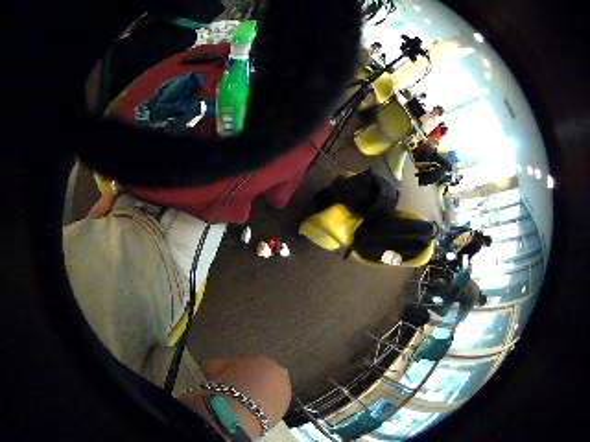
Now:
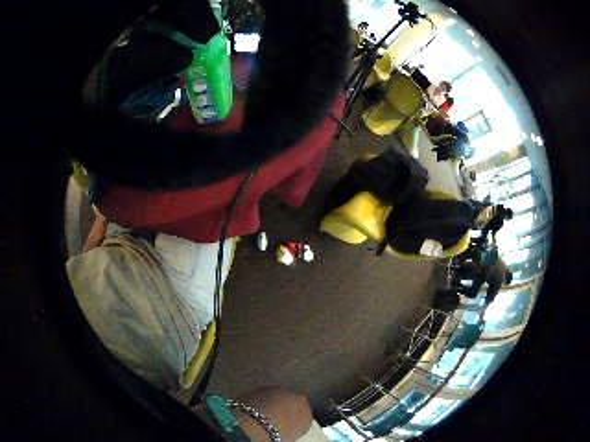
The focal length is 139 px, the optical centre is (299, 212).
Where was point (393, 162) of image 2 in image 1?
[367, 181]
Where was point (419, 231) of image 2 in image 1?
[382, 242]
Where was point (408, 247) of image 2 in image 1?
[371, 255]
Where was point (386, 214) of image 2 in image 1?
[356, 225]
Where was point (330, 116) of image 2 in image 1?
[313, 146]
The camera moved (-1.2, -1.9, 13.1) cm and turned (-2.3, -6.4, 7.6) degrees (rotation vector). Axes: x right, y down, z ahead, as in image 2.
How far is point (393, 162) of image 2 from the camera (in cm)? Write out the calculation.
Same point in image 1: (367, 181)
Lens distortion: too large to triangulate
Estimated depth ≈ 63.8 cm
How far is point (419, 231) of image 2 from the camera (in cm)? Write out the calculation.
Same point in image 1: (382, 242)
Lens distortion: too large to triangulate
Estimated depth ≈ 52.7 cm
